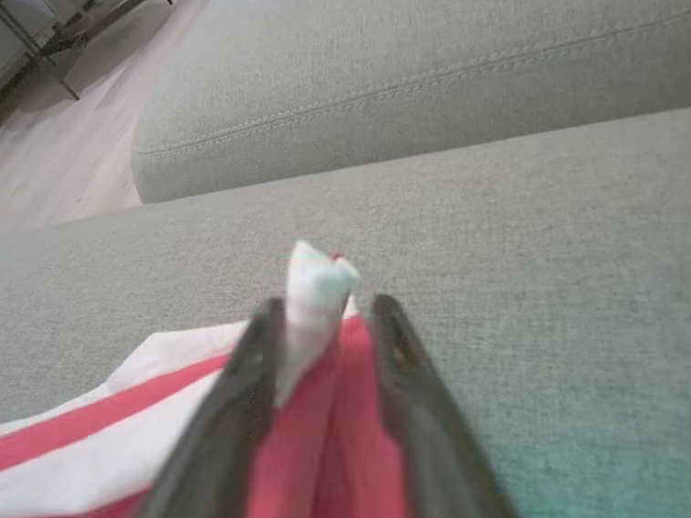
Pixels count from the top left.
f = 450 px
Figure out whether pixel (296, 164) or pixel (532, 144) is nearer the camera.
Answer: Pixel (532, 144)
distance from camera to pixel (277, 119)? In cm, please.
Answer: About 36.9 centimetres
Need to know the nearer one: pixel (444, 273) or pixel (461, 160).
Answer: Pixel (444, 273)
